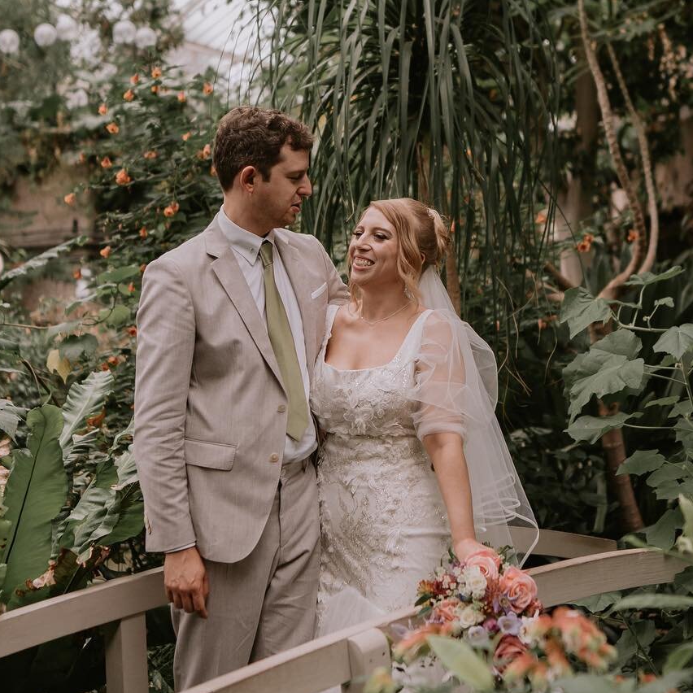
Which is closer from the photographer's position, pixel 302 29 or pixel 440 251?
pixel 440 251

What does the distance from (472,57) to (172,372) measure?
144 cm

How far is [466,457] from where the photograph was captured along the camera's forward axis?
7.44 feet

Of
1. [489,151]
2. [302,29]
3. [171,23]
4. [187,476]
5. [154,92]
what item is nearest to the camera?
[187,476]

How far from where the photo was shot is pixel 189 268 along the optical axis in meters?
2.16

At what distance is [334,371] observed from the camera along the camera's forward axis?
7.50 ft

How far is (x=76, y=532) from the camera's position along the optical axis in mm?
2298

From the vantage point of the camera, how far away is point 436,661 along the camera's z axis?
187 cm

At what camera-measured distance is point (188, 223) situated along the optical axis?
13.4 ft

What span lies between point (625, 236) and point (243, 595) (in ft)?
8.10

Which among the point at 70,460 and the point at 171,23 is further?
the point at 171,23

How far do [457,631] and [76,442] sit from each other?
148 cm

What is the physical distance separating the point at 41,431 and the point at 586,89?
462 cm

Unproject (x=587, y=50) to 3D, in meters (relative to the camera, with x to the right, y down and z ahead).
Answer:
(0.81, -0.98, 3.66)

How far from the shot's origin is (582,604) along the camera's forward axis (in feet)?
7.71

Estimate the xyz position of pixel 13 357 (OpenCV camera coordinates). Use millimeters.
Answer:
(-1064, 39, 3541)

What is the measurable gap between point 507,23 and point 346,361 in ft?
3.49

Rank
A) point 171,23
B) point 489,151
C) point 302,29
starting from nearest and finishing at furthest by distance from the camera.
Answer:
1. point 489,151
2. point 302,29
3. point 171,23

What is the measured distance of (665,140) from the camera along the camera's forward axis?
724 cm

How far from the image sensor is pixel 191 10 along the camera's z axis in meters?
13.9

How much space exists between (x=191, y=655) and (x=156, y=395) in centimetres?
53

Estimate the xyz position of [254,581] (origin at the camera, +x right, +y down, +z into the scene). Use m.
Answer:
(-0.18, 0.47, 2.15)

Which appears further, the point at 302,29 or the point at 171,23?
the point at 171,23
